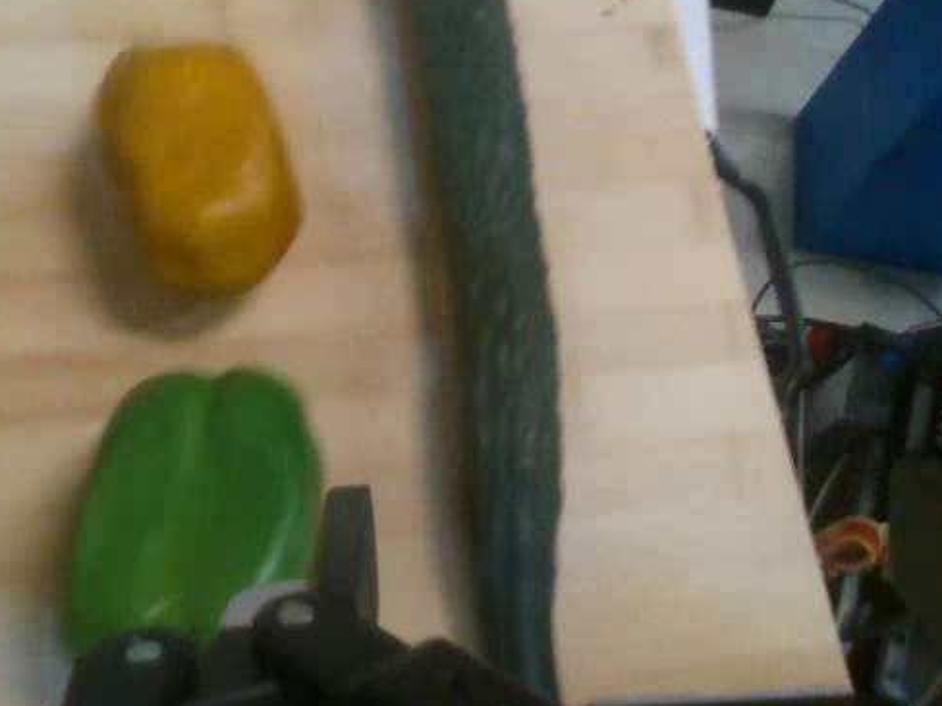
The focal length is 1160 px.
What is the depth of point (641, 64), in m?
0.46
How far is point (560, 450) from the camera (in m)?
0.38
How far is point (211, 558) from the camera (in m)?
0.32
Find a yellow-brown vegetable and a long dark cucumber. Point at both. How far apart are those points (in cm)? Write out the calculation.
Yellow-brown vegetable: at (199, 164), depth ≈ 35.5 cm
Long dark cucumber: at (483, 274), depth ≈ 38.5 cm
Gap in the image plane ≈ 9.4 cm
Depth gap = 38.5 - 35.5 = 3.0 cm
Straight-line distance = √(gap in the image plane² + depth gap²) = √(9.4² + 3.0²) = 9.9 cm
